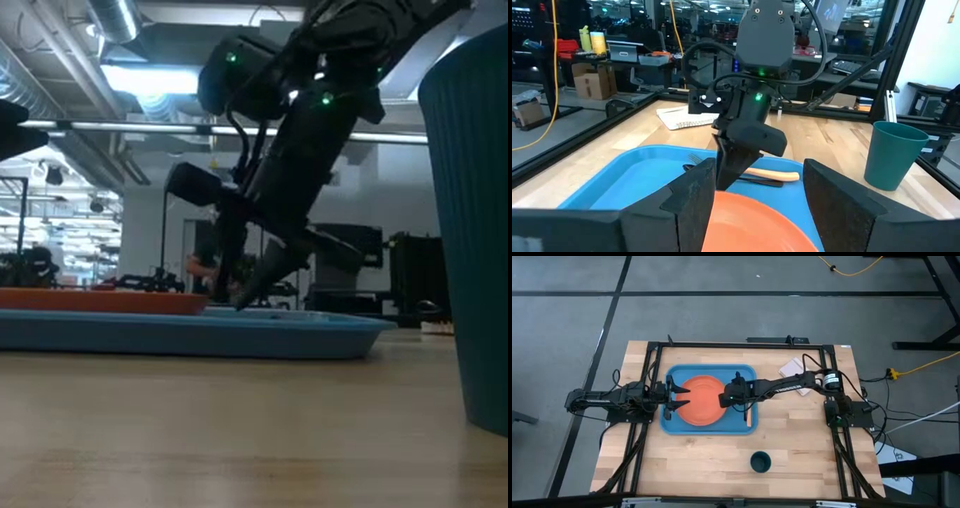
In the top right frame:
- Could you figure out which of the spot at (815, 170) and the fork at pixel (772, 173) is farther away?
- The fork at pixel (772, 173)
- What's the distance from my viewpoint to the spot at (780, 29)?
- About 23.7 centimetres
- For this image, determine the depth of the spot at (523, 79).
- About 284.2 centimetres
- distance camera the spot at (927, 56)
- About 307.2 centimetres
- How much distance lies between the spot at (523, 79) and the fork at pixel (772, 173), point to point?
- About 376.1 centimetres
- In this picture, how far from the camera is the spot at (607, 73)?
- About 306.0 centimetres
